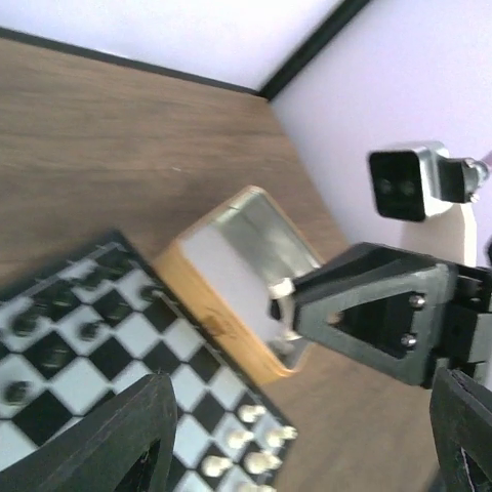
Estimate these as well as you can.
the board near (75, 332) lateral side relative to the gripper: left
the board range from camera (inches): 12.5
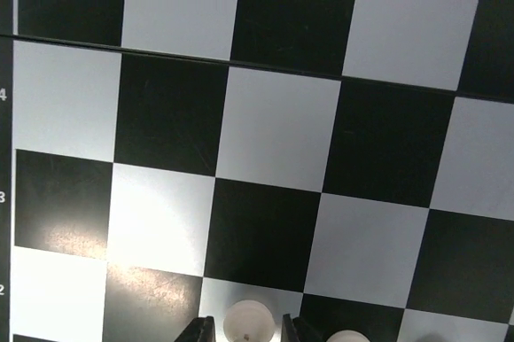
the board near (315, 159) lateral side relative to the gripper: right
the board range from camera (inches): 3.9
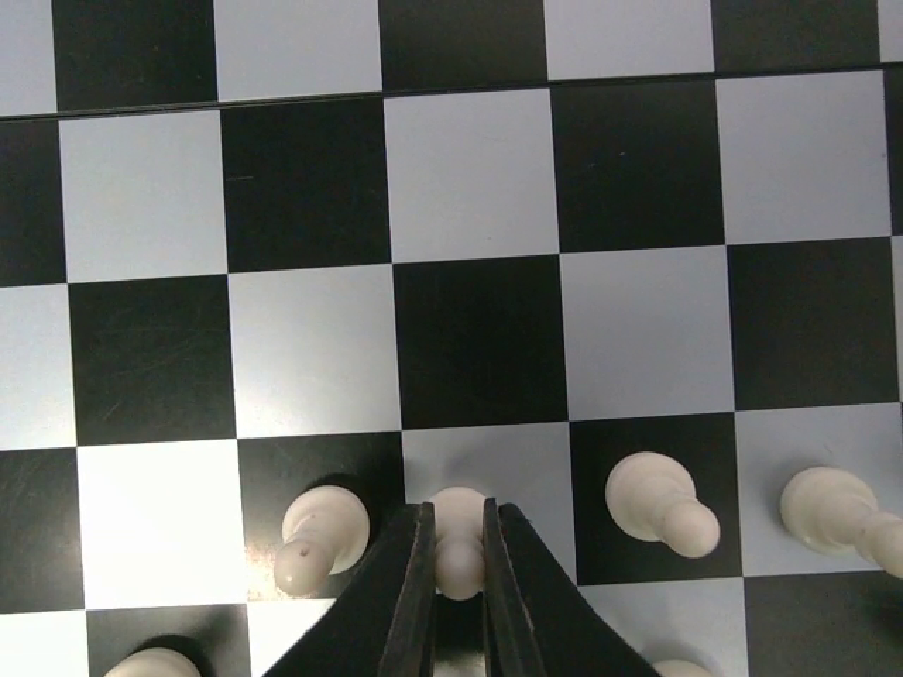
the cream-white plastic chessmen near (651, 490) lateral side relative to the gripper: right
the small cream-white pawn near (328, 521) range from camera (inches): 3.8
